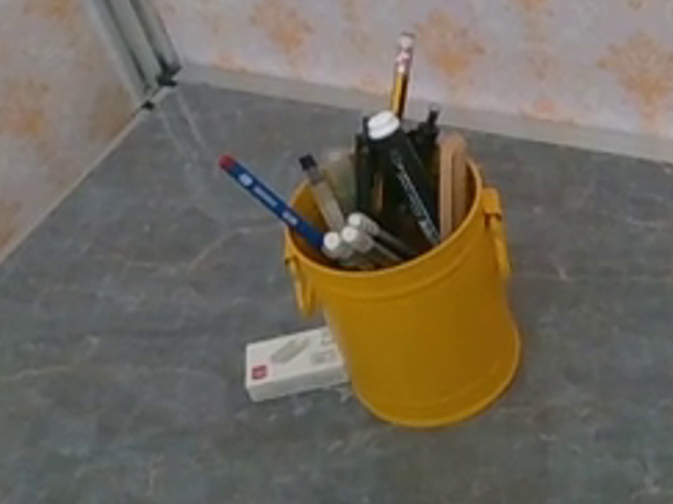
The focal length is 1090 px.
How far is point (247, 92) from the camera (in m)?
0.836
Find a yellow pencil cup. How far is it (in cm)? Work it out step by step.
Location: (422, 328)
Opposite edges: (337, 339), (509, 277)
Apparent span = sqrt((509 - 337)**2 + (339 - 277)**2) = 183 px
True span ~ 8.9 cm
Distance from the camera = focal length * true span / apparent span = 1090 * 8.9 / 183 = 53.0 cm
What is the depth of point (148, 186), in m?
0.769
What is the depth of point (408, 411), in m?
0.546
